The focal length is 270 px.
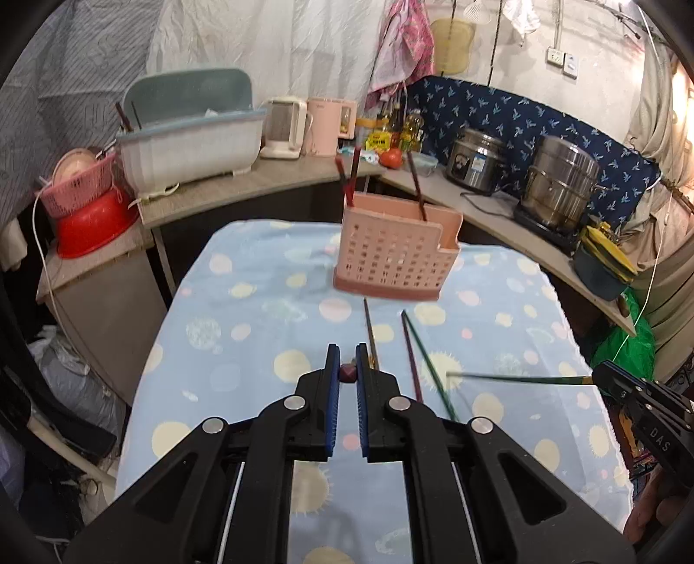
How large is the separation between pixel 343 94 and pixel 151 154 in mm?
945

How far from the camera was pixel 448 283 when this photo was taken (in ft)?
1.584

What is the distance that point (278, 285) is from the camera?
1.371ft

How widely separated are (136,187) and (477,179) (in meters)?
1.177

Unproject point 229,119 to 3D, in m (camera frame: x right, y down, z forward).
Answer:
(-0.285, -0.393, 0.515)

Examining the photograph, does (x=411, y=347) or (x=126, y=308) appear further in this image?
(x=126, y=308)

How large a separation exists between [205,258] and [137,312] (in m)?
0.323

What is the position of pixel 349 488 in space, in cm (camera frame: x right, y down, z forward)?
(0.2, 20.5, 20.7)

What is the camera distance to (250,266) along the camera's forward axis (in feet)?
1.467

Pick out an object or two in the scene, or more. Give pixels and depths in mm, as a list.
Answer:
- counter (243, 330): 343 mm
- pink utensil holder (395, 256): 386 mm
- green chopstick (521, 378): 325 mm

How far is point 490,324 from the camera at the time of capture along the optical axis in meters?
0.408

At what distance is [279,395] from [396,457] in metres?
0.248

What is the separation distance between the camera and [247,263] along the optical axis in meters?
0.450

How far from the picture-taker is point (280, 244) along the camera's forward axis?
0.488m

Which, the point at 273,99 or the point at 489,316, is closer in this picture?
the point at 489,316

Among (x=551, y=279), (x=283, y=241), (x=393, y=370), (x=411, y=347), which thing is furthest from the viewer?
(x=551, y=279)

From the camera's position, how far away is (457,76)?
106.5 cm

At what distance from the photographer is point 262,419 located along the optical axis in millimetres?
65
